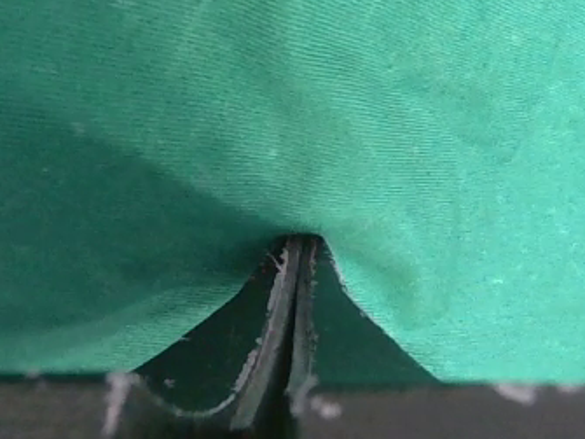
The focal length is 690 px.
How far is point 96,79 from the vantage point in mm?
111

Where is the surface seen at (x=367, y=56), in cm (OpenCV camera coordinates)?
(1.4, -3.0, 12.5)

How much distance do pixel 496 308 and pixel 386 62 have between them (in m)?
0.082

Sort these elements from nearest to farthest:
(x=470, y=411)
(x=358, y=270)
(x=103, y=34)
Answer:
(x=470, y=411) → (x=103, y=34) → (x=358, y=270)

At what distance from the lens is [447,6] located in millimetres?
126

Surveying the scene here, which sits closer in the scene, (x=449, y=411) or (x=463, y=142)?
(x=449, y=411)

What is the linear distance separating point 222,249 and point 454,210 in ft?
0.178

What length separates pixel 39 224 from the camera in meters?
0.121

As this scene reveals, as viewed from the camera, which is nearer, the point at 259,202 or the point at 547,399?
the point at 547,399

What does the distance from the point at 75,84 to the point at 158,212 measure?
0.029 meters

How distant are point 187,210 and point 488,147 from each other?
0.067 m

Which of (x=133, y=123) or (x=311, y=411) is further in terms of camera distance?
(x=133, y=123)

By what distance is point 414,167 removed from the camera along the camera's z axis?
0.143m

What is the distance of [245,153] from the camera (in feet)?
0.409

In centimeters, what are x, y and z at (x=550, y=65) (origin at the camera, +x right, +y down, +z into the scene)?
(5.5, -3.3, 14.2)

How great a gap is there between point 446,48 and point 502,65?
15 millimetres

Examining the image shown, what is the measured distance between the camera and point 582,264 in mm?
182

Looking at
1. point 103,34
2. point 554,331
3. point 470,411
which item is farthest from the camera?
point 554,331

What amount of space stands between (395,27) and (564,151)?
5.9cm

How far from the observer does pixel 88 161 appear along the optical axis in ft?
0.387

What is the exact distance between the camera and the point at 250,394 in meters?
0.072

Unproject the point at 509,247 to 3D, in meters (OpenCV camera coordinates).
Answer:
(0.054, 0.007, 0.169)

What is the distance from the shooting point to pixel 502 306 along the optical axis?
0.180 metres
